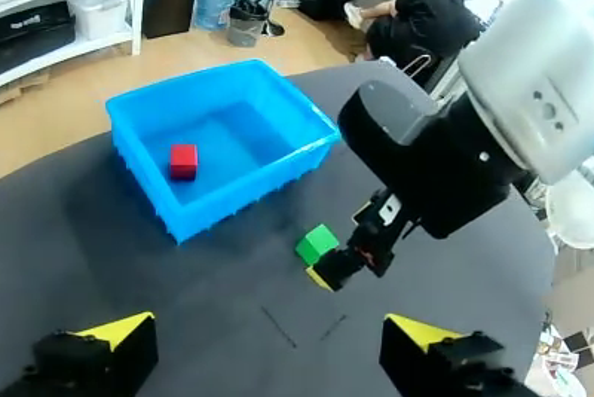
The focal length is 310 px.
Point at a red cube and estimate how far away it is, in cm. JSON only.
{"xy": [181, 159], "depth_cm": 32.4}
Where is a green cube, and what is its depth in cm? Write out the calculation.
Location: (317, 243)
Edges: (300, 256), (332, 232)
Apparent span = sqrt((332 - 300)^2 + (256 - 232)^2) = 40 px
True span: about 4.3 cm
Distance = focal length * true span / apparent span = 310 * 4.3 / 40 = 33.3 cm
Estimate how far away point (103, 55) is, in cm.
150.7
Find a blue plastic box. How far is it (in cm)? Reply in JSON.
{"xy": [226, 189], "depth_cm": 27.3}
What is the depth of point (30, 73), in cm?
121.9
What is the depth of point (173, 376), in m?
0.232
